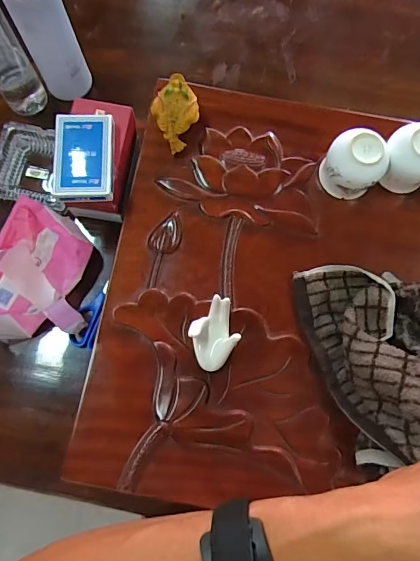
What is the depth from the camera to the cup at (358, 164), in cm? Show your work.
Edges: (355, 128), (354, 199)
Real size across the view ≈ 8.4 cm
Apparent size = √((355 - 354)² + (199 - 128)²) = 71 px
Focal length ≈ 410 px
Depth = focal length × real size / apparent size = 410 × 8.4 / 71 = 48.5 cm
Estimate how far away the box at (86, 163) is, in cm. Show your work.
Edges: (82, 114), (82, 201)
Real size across the view ≈ 9.9 cm
Apparent size = 201 - 114 = 87 px
Depth = focal length × real size / apparent size = 410 × 9.9 / 87 = 46.7 cm
